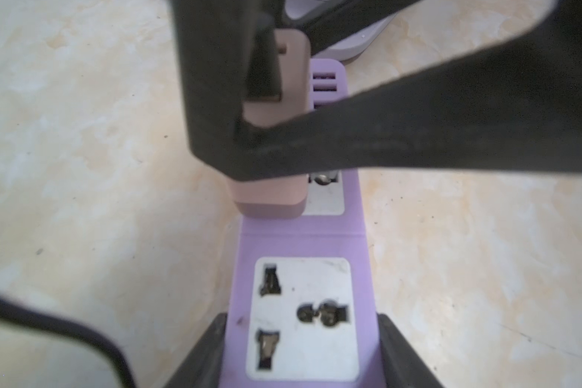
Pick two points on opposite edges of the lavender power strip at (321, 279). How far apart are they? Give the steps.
True size ≈ 4.5 cm
Edges: (233, 279), (371, 279)
Apparent size = 371 - 233 = 138 px
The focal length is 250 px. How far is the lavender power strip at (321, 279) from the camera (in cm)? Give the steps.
Depth = focal length * true size / apparent size = 250 * 4.5 / 138 = 8.2 cm
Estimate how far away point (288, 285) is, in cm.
8.0
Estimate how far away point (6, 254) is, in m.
0.11
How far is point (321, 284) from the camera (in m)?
0.08
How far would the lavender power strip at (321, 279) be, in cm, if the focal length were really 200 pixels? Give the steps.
Depth = focal length * true size / apparent size = 200 * 4.5 / 138 = 6.5 cm
